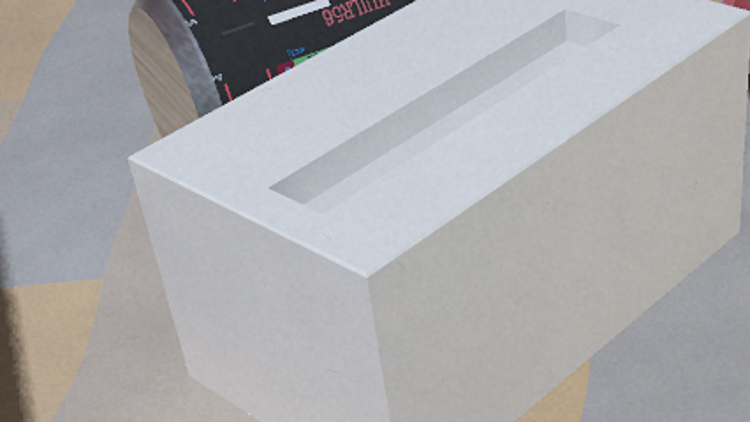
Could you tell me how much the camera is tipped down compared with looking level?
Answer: 33°.
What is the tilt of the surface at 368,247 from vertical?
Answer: 90°.
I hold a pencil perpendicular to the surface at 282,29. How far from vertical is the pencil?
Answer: 49°.
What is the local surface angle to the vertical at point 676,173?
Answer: 0°.
